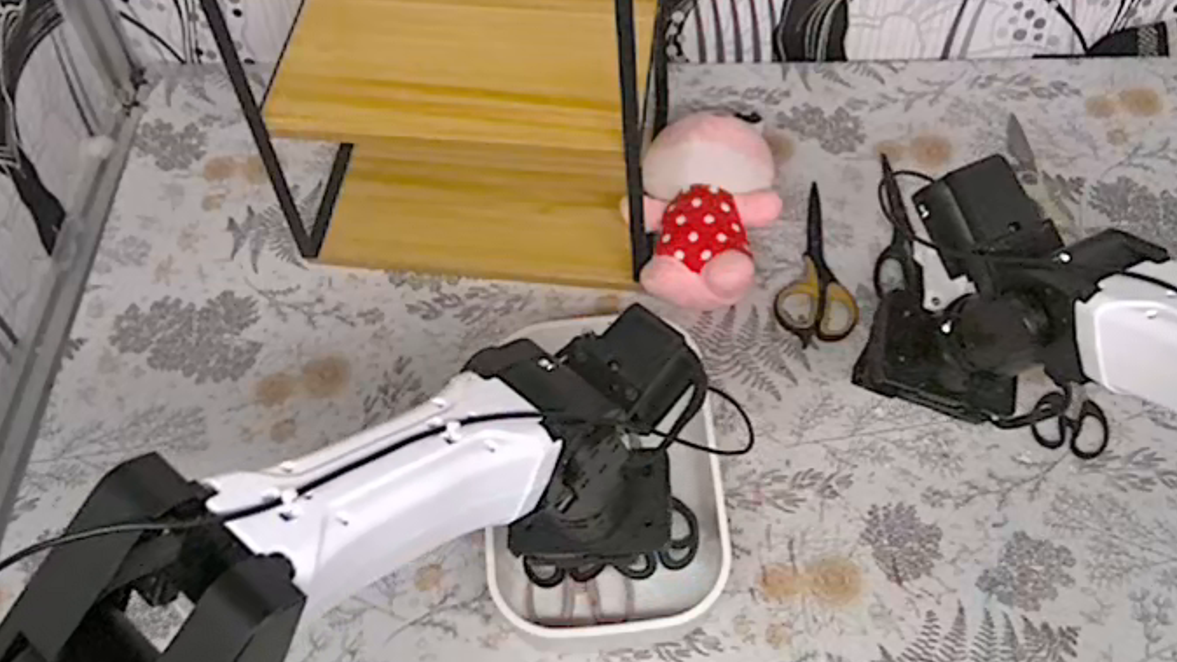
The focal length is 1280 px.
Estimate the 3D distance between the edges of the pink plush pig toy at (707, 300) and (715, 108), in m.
0.166
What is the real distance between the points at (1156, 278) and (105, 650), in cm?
51.2
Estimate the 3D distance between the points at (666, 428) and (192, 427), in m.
0.447
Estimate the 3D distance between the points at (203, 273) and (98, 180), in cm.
21.5
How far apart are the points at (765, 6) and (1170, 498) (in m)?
0.566
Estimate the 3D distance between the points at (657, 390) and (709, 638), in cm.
25.1
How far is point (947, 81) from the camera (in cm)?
123.4
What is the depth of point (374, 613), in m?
0.901
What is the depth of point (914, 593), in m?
0.907
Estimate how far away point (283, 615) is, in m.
0.464
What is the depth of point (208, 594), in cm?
45.6
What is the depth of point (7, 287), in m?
1.082
